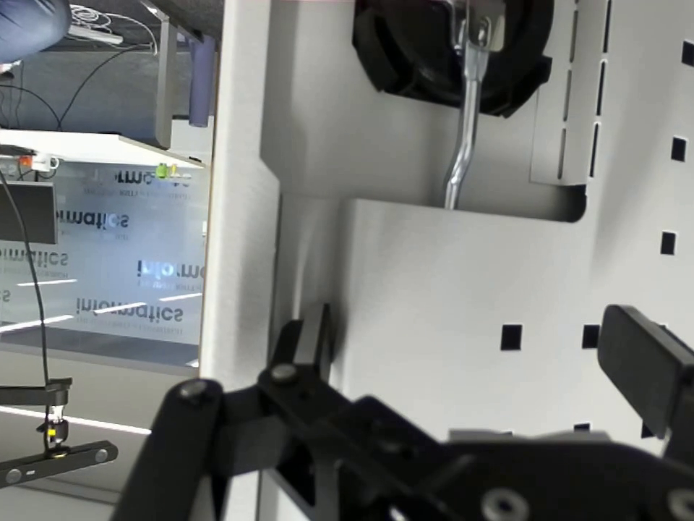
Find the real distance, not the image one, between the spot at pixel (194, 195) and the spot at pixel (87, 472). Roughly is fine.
1.9 m

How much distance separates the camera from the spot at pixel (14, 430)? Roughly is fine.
3.4 m

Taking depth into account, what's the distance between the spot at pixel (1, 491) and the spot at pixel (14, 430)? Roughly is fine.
0.4 m

